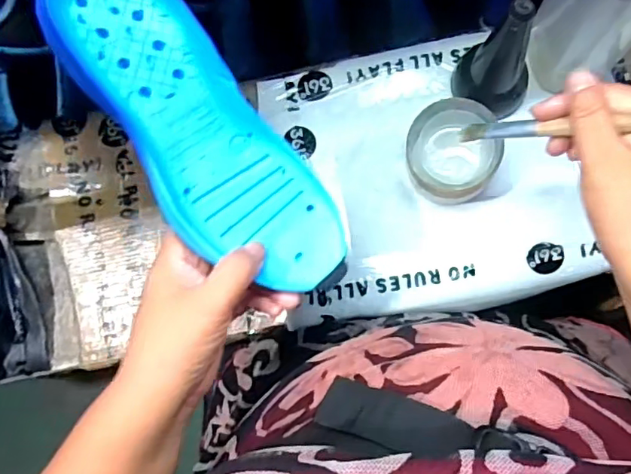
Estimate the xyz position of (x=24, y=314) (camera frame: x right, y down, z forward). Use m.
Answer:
(-0.267, 0.072, 0.543)

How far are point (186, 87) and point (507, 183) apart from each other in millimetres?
300

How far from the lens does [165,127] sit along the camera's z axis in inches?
13.52

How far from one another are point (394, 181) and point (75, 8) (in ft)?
0.939

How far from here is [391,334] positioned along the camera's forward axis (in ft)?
1.240

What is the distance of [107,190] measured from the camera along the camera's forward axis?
555mm

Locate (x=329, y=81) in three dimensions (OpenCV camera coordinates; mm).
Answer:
(16, -152, 525)

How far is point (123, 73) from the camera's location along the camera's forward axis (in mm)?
338

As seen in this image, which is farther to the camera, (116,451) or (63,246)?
(63,246)

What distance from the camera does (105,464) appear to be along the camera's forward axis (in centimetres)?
32.4

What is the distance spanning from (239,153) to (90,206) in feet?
0.838

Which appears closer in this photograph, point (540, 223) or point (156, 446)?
point (156, 446)

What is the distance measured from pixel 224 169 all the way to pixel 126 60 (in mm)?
84

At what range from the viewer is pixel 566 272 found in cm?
46.6

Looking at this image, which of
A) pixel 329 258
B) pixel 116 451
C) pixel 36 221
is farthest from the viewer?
pixel 36 221

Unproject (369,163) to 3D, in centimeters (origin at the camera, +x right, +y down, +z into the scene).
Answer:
(5.3, -7.1, 51.2)

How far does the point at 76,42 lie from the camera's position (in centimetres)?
32.5

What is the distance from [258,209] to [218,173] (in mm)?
34

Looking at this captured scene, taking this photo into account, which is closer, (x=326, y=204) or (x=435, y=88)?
(x=326, y=204)

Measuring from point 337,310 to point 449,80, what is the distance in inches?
9.55

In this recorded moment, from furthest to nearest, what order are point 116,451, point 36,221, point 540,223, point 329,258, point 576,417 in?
point 36,221 → point 540,223 → point 329,258 → point 116,451 → point 576,417

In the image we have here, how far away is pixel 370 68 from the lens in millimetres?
518

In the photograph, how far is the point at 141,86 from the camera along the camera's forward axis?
340 mm
